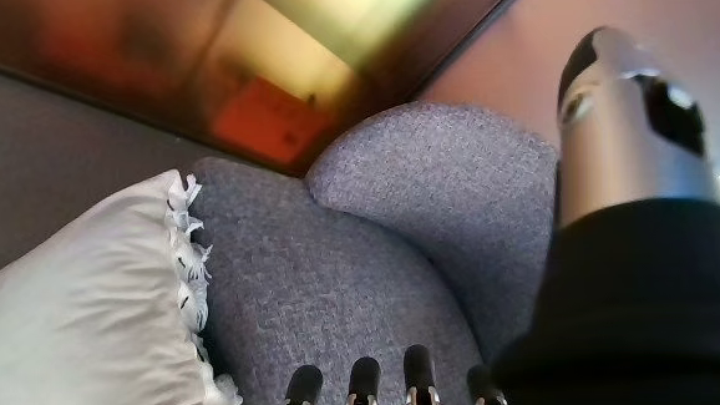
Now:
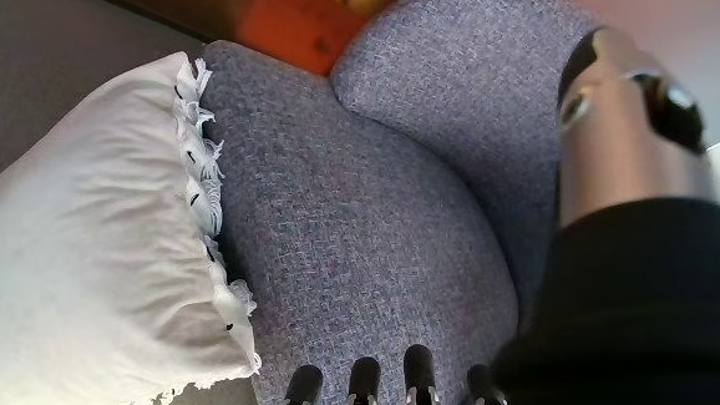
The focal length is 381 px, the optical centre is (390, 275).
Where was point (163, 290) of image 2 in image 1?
[158, 397]
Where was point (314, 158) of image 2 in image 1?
[295, 256]
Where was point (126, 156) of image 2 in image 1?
[122, 268]
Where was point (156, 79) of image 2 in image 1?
[150, 194]
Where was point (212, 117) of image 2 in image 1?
[201, 225]
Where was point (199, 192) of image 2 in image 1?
[189, 294]
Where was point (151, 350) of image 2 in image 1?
out of view
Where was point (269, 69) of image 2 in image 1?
[252, 178]
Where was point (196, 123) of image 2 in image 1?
[185, 231]
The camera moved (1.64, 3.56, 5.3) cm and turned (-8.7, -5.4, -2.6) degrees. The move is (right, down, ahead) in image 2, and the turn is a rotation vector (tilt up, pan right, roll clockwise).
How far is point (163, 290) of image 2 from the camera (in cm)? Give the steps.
Match in image 1: (158, 397)
Lens distortion: small
Corrected for the turn = (158, 397) rotated by (8.7, 5.4, 2.6) degrees = (208, 322)
Disparity in x = 208 − 163 = 45 px
Pixels from centre = 208 − 390 = -182 px
Depth = (focal length × move right − pixels from centre × move ahead) / disparity = (381 × 1.64 − (-182) × 5.3) / 45 = (624.84 − (-964.6)) / 45 = 1589.44 / 45 = 35.3 cm
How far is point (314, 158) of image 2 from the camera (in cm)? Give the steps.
Match in image 1: (295, 256)
Lens distortion: small
Corrected for the turn = (295, 256) rotated by (8.7, 5.4, 2.6) degrees = (333, 194)
Disparity in y = 194 − 158 = 36 px
Pixels from centre = 194 − 275 = -81 px
Depth = (focal length × move down − pixels from centre × move ahead) / disparity = (381 × 3.56 − (-81) × 5.3) / 36 = (1356.36 − (-429.3)) / 36 = 1785.66 / 36 = 49.6 cm
